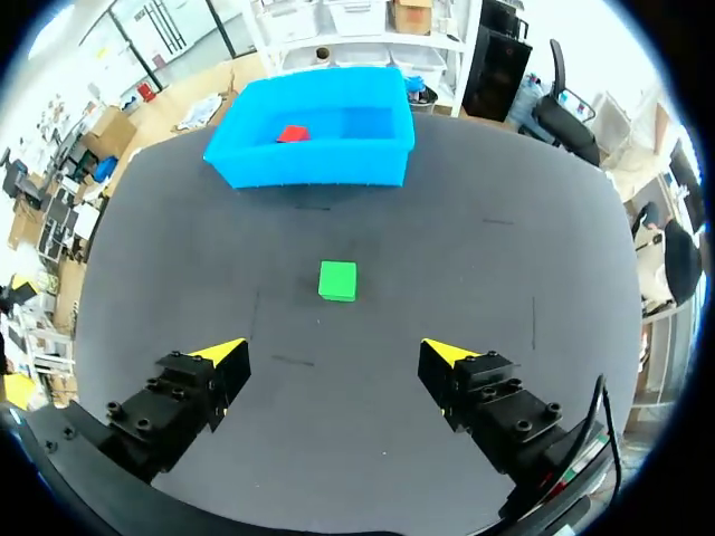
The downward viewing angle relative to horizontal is 73 deg.
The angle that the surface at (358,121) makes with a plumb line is 88 deg.
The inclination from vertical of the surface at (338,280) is 89 deg.
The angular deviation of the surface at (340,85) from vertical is 5 deg.
